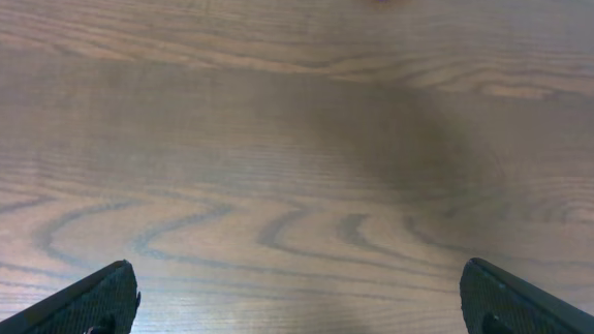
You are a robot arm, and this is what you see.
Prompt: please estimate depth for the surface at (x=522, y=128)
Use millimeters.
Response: 463 millimeters

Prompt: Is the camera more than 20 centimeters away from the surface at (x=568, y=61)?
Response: yes

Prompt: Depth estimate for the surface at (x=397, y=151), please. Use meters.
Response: 0.427 meters

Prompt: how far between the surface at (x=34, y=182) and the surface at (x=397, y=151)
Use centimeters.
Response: 41.9 centimeters

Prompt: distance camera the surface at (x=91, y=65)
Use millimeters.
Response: 404 millimeters

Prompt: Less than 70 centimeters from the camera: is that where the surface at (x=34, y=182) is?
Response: yes

